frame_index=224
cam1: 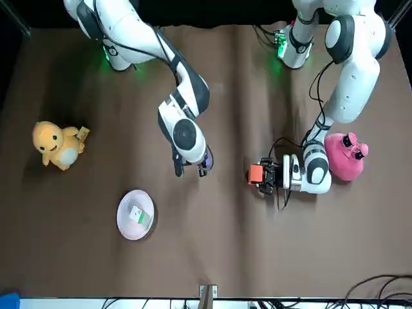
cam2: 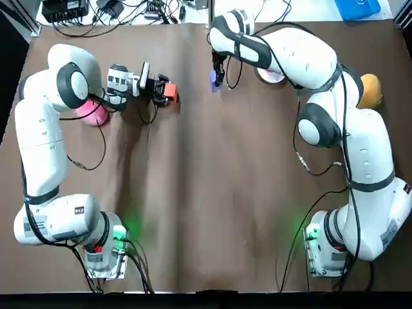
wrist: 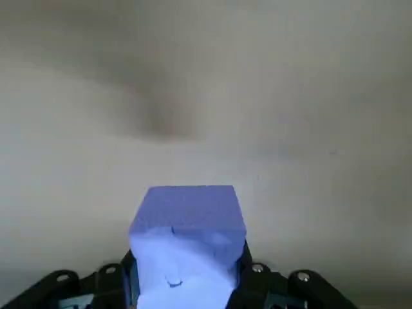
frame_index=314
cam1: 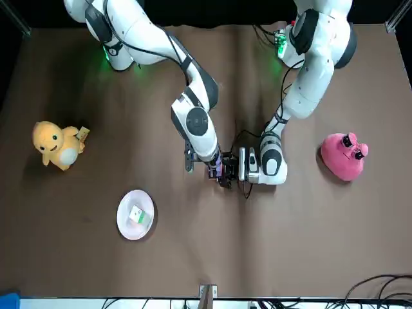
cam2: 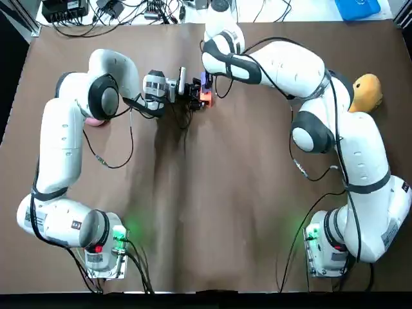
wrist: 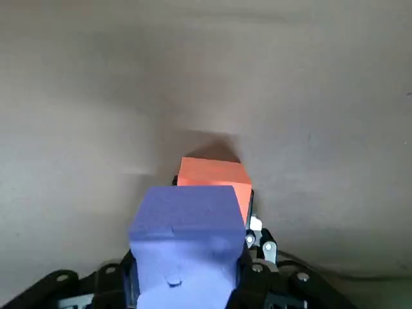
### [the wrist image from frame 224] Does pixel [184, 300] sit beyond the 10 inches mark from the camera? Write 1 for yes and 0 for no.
0

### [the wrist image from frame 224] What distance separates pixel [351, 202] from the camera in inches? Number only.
13.7

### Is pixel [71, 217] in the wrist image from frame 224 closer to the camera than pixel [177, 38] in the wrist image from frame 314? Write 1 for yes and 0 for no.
0

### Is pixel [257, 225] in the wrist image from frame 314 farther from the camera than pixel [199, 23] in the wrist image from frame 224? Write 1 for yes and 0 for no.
0

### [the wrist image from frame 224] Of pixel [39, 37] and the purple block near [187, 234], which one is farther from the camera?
pixel [39, 37]

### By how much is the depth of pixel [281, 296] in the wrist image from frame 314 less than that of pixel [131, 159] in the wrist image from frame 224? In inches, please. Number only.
7.5

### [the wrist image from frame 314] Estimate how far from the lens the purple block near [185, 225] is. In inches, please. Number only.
4.8

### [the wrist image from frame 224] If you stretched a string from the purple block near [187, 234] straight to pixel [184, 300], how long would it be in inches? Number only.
1.4

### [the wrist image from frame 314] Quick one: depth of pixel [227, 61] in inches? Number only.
9.3

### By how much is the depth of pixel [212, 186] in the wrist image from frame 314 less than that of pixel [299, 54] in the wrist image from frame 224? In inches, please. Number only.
4.8

